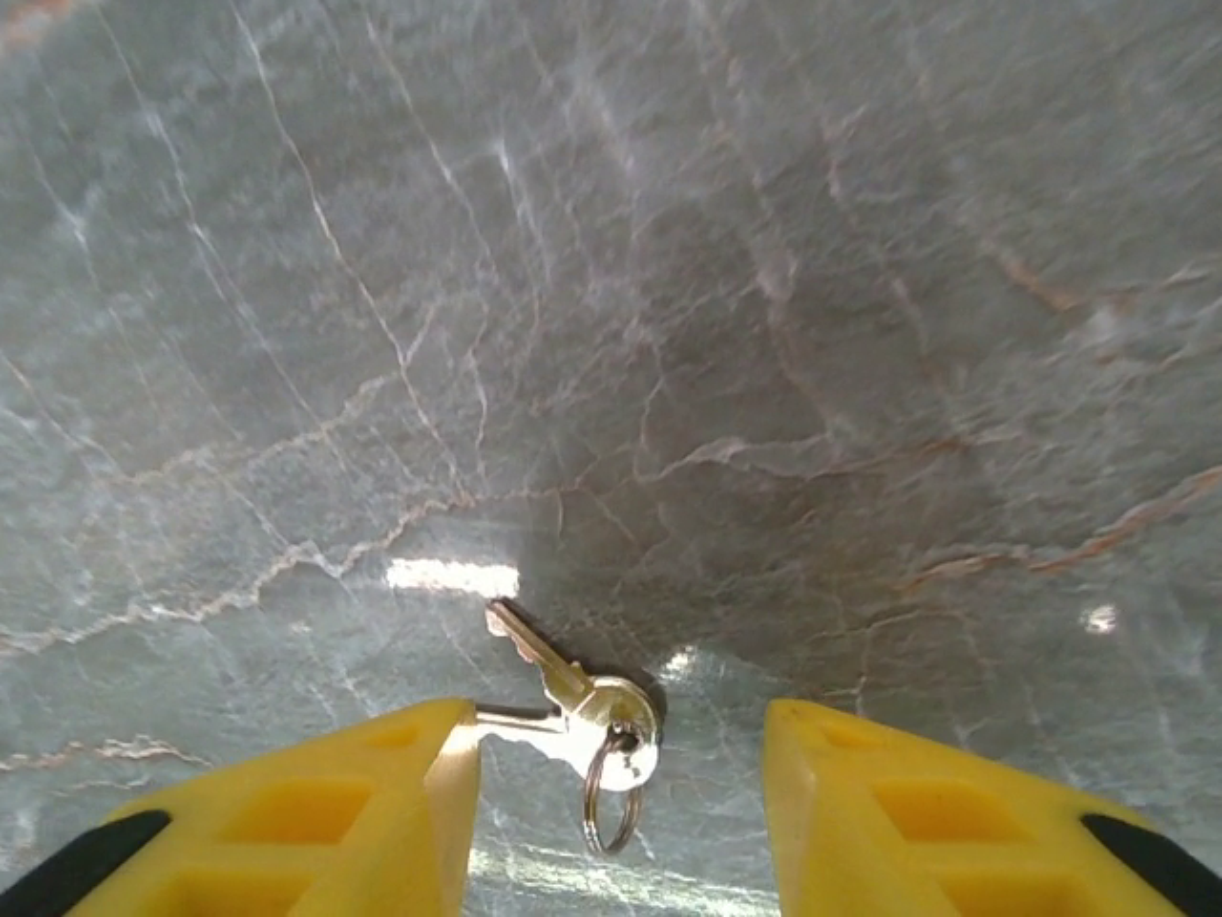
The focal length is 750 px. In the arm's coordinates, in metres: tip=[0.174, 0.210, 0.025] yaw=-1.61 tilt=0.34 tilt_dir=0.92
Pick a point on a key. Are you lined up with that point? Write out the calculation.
Key: at (568, 690)
Going straight down, the gripper lands at: (644, 683)
Offset right in the image ≈ -0.011 m
Offset up in the image ≈ -0.002 m
Image right, in the arm's axes = (cos(yaw), sin(yaw)) = (cos(-1.61), sin(-1.61)) = (-0.039, -0.999)
Image up, in the arm's axes = (-sin(yaw), cos(yaw)) = (0.999, -0.039)
Move = offset right × image right + offset up × image up = -0.011 × (-0.039, -0.999) + (-0.002) × (0.999, -0.039) = (-0.002, 0.011) m
Goal = tip + move = (0.174, 0.210) + (-0.002, 0.011) = (0.172, 0.221) m
Distance to move = √((-0.002)² + 0.011²) = 0.011 m
Lined up (within 0.02 m)? 0.011 < 0.02, so yes
